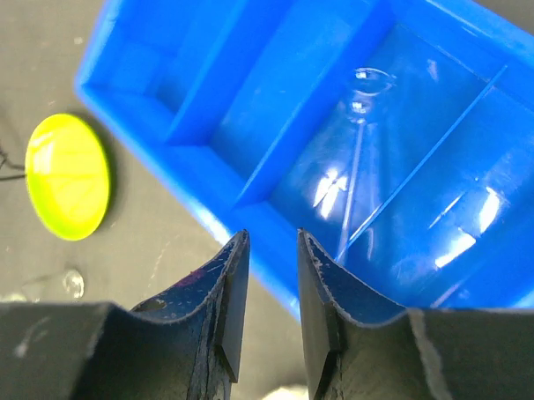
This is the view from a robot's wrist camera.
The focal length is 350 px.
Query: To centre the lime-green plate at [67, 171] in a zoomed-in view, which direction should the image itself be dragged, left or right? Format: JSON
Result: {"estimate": "right"}
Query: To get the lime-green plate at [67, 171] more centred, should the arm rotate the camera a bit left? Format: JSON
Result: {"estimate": "yes"}
